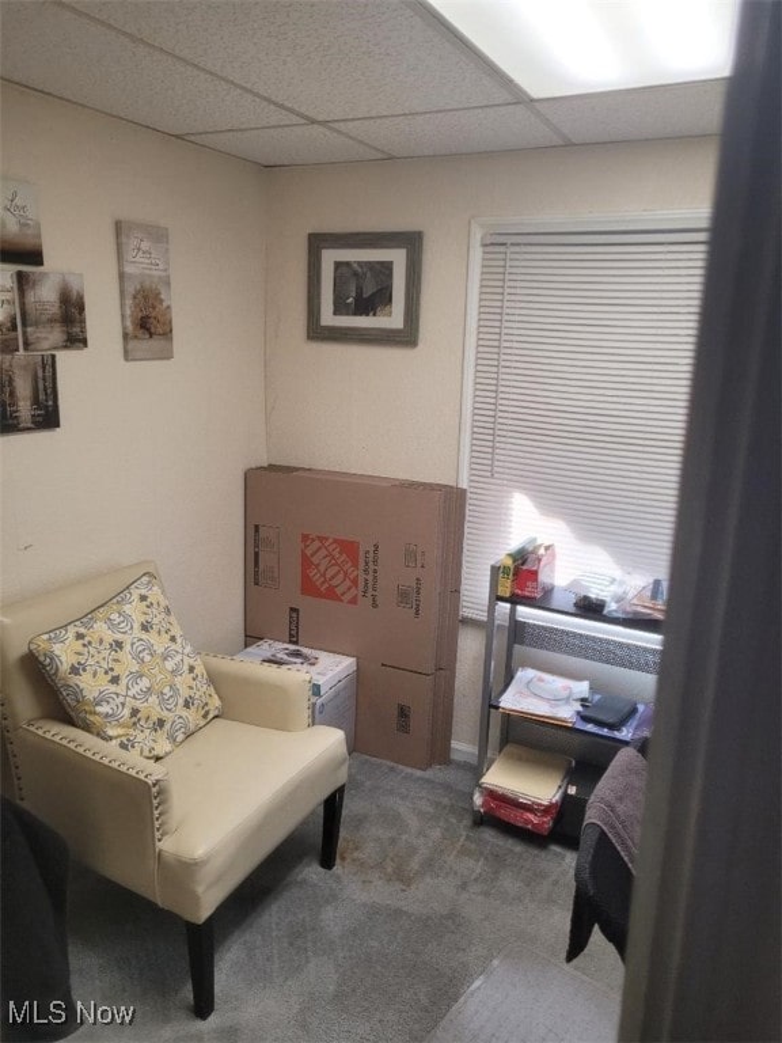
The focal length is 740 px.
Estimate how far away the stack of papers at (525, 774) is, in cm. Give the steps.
Opposite edges: (490, 765), (566, 784)
Real size: about 27.1 cm
Size in pixels = sqrt((566 - 490)^2 + (784 - 765)^2) = 78 px
Distance from the camera = focal length * real size / size in pixels = 740 * 27.1 / 78 = 257.1 cm
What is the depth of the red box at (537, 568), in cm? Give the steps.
Opposite edges: (535, 545), (535, 600)
Real size: about 18.3 cm
Size in pixels = 600 - 545 = 55 px
Distance from the camera = focal length * real size / size in pixels = 740 * 18.3 / 55 = 246.2 cm
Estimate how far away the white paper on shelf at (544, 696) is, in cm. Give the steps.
Opposite edges: (505, 689), (581, 706)
Real size: about 26.7 cm
Size in pixels = sqrt((581 - 505)^2 + (706 - 689)^2) = 78 px
Distance from the camera = focal length * real size / size in pixels = 740 * 26.7 / 78 = 253.3 cm
